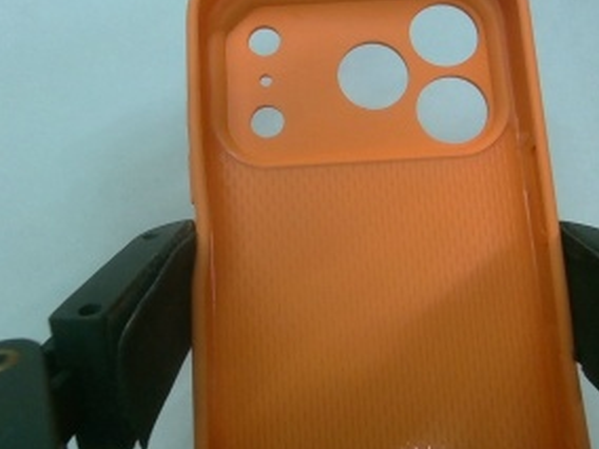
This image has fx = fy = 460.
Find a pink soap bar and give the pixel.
This photo doesn't show any pink soap bar.

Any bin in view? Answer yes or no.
no

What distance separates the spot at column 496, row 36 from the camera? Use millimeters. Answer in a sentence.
Its depth is about 91 millimeters.

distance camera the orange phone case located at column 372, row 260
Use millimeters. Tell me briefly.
Somewhere near 87 millimeters.

